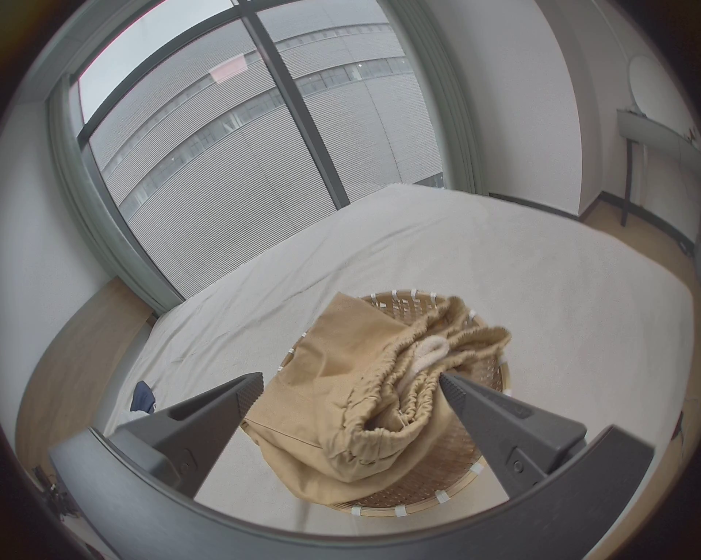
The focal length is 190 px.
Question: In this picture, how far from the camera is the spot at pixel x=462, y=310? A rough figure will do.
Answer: 21 cm

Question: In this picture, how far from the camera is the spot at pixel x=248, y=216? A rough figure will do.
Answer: 108 cm

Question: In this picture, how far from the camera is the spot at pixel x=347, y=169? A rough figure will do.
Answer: 106 cm

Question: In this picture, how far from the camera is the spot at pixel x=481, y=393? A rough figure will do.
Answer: 6 cm

